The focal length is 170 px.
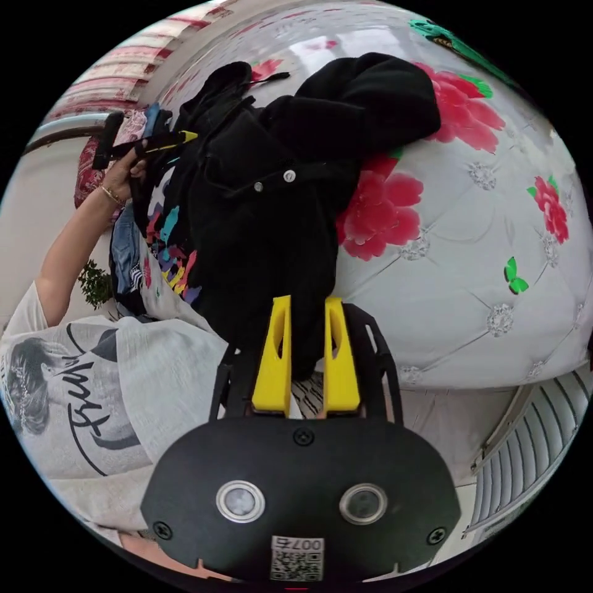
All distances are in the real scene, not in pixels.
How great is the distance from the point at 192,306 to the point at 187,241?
0.120 m

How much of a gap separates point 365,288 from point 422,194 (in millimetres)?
110

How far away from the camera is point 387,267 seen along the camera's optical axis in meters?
0.150

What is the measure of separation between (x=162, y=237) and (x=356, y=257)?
1.153ft

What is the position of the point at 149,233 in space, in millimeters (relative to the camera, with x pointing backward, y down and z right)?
(-296, -164, -349)

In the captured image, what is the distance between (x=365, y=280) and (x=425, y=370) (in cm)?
11.7

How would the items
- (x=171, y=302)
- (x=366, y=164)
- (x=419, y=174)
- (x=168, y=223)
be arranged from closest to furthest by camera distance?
(x=419, y=174)
(x=366, y=164)
(x=168, y=223)
(x=171, y=302)

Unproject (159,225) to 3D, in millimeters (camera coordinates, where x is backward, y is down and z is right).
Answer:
(-268, -163, -290)

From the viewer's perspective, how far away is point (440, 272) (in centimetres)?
12.4

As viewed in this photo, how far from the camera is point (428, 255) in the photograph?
0.418 ft

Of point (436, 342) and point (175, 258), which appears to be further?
point (175, 258)

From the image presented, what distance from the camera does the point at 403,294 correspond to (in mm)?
146

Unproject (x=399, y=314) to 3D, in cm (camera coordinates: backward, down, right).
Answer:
(-15.1, 1.0, 9.8)

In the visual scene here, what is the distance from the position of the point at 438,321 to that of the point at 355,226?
123mm

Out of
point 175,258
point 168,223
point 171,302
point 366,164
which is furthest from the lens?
point 171,302

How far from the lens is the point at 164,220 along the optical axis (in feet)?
0.782

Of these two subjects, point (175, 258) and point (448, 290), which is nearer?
point (448, 290)

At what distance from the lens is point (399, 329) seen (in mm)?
153

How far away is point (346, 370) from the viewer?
70 millimetres

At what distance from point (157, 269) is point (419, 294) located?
653 millimetres

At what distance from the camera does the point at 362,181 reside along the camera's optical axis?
0.143 meters

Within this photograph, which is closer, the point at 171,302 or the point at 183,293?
the point at 183,293

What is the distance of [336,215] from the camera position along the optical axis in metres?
0.159
